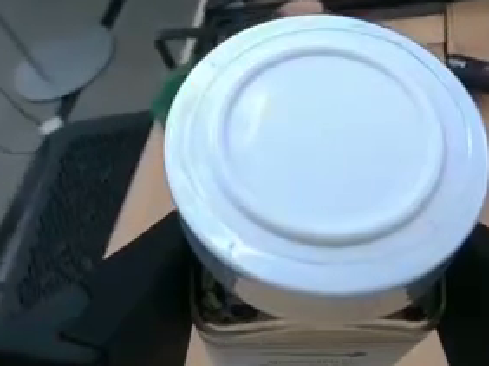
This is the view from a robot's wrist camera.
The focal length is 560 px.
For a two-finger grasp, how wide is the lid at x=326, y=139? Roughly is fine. About 45 mm.
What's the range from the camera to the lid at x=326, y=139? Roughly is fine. Roughly 78 mm.
